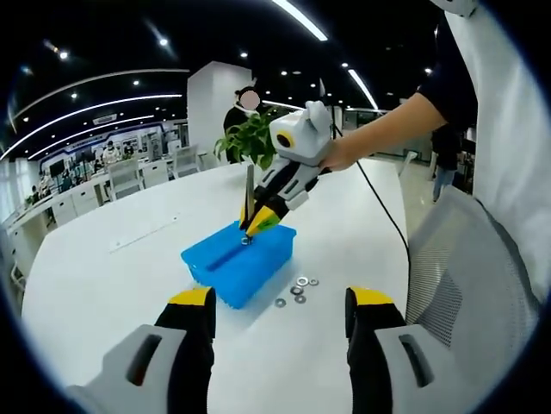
How far is pixel x=145, y=169 from the green potted plant at x=254, y=141 (cm)? Answer: Approximately 220.0 cm
distance from camera to pixel x=388, y=210 (cm)? Answer: Approximately 50.2 cm
In this picture, how far from the camera is the green potted plant at x=254, y=141 (cm)? Answer: Approximately 68.0 cm
In this picture, how far from the camera is pixel x=329, y=132 (cm)? Answer: Approximately 21.9 cm
In terms of depth, which comes first from the camera: pixel x=151, y=172 or pixel x=314, y=269? Answer: Pixel x=314, y=269
Give the depth of pixel x=145, y=169 relative to the camera. Use cm. Answer: Approximately 197.5 cm
Please verify whether the lens is less than 10 cm from pixel x=369, y=151. (yes/no) Answer: No
